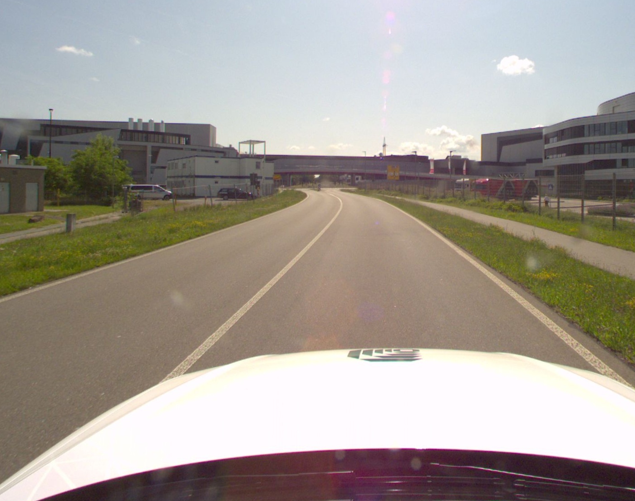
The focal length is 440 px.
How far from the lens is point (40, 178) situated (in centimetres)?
3537

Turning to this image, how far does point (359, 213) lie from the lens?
22881 millimetres

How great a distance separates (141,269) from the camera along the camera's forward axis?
352 inches

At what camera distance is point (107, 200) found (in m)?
48.2

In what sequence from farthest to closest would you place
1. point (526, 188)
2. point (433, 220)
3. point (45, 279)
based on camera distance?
point (526, 188) → point (433, 220) → point (45, 279)

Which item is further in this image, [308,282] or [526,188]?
[526,188]

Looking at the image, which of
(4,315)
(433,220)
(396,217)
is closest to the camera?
(4,315)

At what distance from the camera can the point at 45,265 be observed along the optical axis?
9.13 m

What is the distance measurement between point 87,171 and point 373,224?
4101 centimetres

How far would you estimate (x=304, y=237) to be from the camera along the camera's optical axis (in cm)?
1319

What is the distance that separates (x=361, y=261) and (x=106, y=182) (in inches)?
1817

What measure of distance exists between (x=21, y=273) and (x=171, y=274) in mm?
2514

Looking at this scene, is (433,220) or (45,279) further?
(433,220)

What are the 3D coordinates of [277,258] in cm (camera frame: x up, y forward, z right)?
(-14, 959, -77)

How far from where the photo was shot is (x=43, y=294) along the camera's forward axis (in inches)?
284

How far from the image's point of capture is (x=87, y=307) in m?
6.49

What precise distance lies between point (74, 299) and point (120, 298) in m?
0.65

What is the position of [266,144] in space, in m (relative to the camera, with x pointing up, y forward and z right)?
(16.16, 67.75, -7.57)

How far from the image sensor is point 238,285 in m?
7.30

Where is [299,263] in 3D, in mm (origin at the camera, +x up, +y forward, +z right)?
(-223, 9009, -290)

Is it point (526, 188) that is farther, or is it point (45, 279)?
point (526, 188)

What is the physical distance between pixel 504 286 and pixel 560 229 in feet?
32.9

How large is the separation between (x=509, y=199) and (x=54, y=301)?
24.6 meters
